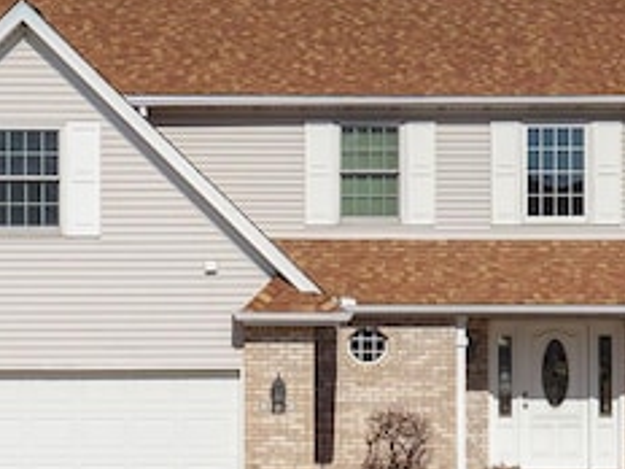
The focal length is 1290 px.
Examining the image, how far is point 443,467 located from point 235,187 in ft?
17.1

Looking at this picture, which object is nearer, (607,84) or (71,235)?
(71,235)

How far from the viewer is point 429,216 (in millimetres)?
19946

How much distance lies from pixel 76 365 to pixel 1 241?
1.83 metres

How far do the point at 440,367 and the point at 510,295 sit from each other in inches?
56.5

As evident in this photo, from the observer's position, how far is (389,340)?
1858 centimetres

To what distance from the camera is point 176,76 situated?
777 inches

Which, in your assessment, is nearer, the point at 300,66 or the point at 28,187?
the point at 28,187

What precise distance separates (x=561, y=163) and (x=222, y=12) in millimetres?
6175

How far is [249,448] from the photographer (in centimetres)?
1601

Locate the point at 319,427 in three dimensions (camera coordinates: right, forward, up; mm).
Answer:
(90, 18447, -2755)

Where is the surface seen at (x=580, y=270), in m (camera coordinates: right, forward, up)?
(3.92, 19.31, -0.54)

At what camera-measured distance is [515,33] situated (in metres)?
21.4

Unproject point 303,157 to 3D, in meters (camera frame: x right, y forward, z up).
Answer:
(-0.15, 19.84, 1.18)

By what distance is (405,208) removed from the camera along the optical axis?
19919mm

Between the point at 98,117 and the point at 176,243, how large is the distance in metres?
1.87

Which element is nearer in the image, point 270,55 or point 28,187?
point 28,187

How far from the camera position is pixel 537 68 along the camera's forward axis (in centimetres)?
2035

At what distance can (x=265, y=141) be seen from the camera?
19826 millimetres

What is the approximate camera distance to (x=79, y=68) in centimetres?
1584

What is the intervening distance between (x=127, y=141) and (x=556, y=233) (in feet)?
24.1
